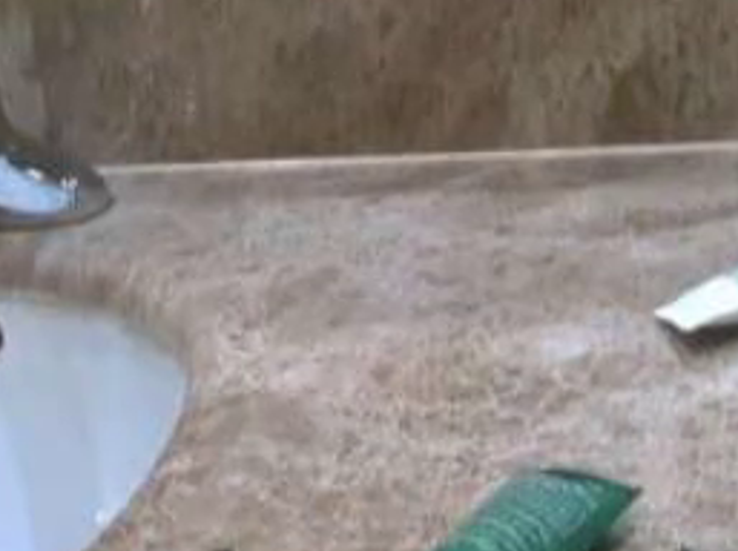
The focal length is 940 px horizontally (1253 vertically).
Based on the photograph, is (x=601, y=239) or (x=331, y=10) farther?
(x=331, y=10)

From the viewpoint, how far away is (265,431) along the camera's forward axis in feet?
1.05

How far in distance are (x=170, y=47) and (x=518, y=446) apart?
0.36 metres

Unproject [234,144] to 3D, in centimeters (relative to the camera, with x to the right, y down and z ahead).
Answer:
(-8.2, -6.0, 57.7)

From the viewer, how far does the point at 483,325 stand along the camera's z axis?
1.179ft

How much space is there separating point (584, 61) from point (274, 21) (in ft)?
0.59

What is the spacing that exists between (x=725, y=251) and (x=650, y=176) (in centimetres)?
8.8

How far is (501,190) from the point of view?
0.47 m

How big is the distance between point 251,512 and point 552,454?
0.09m

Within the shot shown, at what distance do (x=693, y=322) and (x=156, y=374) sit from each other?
0.21m

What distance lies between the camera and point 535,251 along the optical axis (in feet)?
1.34

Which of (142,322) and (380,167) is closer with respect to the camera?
(142,322)

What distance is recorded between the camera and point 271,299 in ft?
1.35

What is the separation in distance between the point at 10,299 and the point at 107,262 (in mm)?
53

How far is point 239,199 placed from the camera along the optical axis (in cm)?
52.5

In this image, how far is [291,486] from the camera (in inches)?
11.49

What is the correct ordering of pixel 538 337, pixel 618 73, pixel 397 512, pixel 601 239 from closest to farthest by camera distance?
pixel 397 512 → pixel 538 337 → pixel 601 239 → pixel 618 73

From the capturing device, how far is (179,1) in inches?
22.20

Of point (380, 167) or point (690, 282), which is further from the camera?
point (380, 167)

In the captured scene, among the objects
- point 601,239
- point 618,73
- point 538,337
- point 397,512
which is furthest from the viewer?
point 618,73

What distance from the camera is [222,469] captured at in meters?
0.31

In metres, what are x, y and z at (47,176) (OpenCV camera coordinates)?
(-0.183, -0.042, 0.543)

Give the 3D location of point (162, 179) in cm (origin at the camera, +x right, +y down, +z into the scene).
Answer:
(-12.6, -4.4, 58.0)
